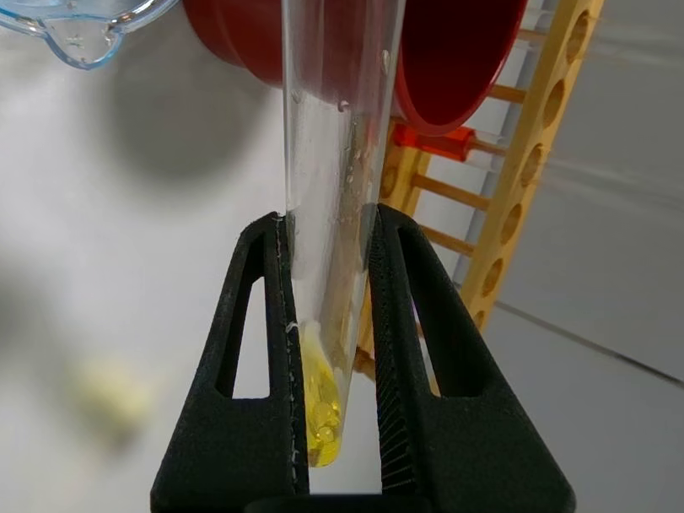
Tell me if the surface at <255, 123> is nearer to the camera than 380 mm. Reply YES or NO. YES.
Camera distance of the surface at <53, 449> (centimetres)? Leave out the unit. 20.4
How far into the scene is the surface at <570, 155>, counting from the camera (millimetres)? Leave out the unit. 457
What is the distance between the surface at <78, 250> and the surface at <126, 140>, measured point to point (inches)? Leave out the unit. 1.6
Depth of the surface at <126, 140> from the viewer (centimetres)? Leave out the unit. 18.3
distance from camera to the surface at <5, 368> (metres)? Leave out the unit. 0.174
